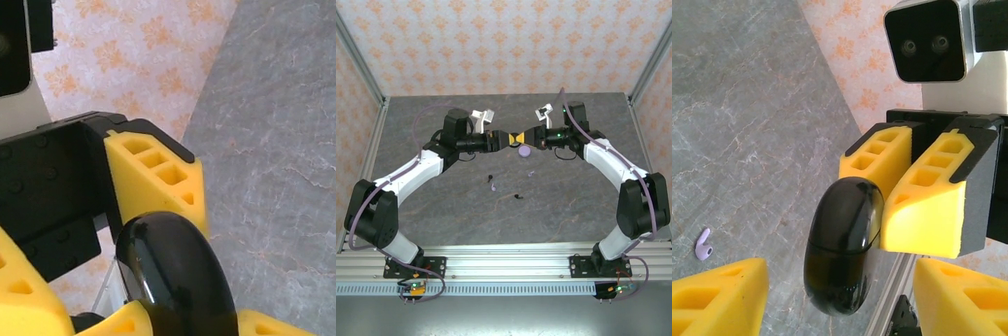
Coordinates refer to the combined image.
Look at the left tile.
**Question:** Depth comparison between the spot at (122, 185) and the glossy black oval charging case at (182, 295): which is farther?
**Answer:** I'd go with the spot at (122, 185).

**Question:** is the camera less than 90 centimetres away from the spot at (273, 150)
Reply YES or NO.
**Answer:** YES

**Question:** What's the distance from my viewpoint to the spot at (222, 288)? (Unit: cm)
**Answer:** Roughly 8.2 centimetres from the viewpoint.

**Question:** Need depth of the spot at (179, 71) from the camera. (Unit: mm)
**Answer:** Roughly 740 millimetres from the viewpoint.

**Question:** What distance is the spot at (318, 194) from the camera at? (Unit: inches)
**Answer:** The spot at (318, 194) sits about 14.1 inches away.

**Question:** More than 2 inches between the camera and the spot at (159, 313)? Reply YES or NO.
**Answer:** YES

